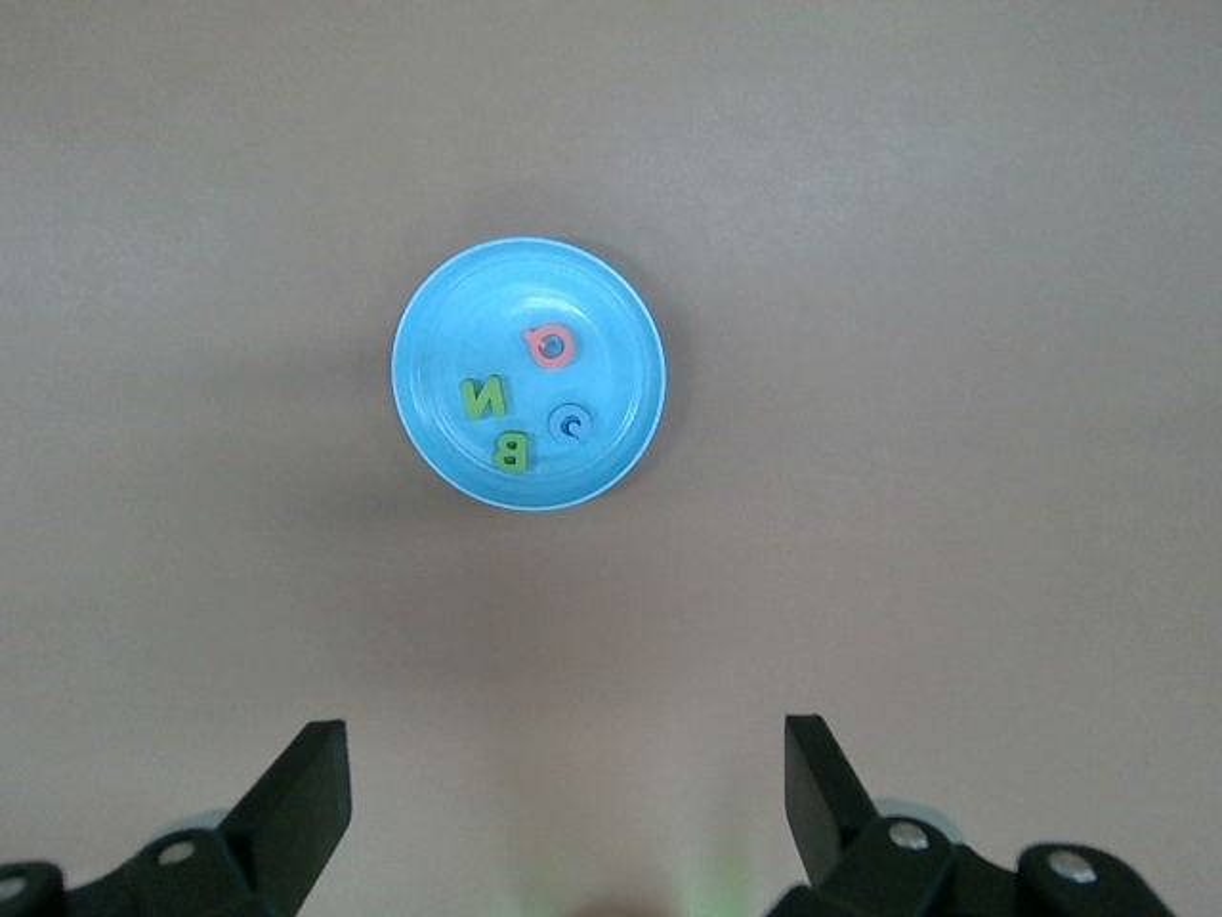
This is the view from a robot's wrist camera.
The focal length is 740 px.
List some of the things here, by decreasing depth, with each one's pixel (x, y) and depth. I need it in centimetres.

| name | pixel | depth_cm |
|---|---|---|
| green letter | [510, 455] | 56.4 |
| blue plate | [527, 373] | 55.2 |
| green letter | [491, 394] | 55.1 |

